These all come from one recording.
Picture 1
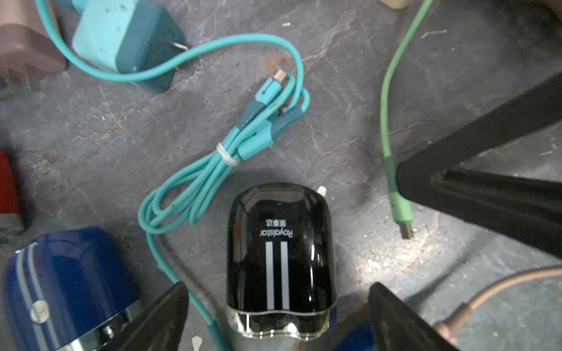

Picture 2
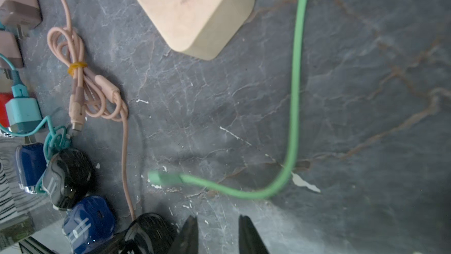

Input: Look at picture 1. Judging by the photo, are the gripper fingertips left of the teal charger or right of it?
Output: right
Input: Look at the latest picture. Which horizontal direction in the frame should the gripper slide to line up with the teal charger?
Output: left
